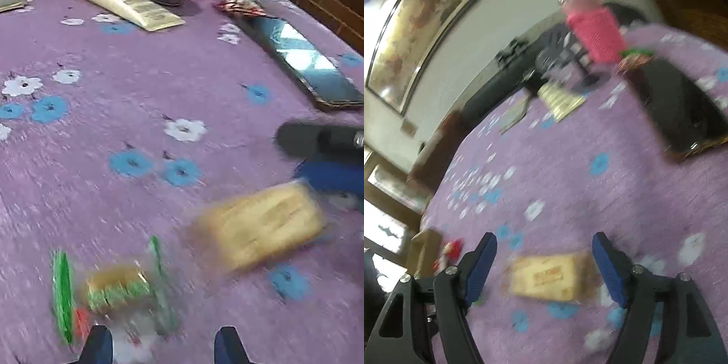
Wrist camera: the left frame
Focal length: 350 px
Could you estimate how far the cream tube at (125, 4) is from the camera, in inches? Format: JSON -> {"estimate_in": 12.3}
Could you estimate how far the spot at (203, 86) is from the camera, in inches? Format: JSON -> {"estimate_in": 10.4}
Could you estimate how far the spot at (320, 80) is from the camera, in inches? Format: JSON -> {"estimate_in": 12.2}
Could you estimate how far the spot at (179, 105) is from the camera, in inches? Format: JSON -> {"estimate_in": 9.4}
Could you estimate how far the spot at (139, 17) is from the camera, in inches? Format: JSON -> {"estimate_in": 12.1}
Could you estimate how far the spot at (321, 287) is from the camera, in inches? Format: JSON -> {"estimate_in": 6.7}
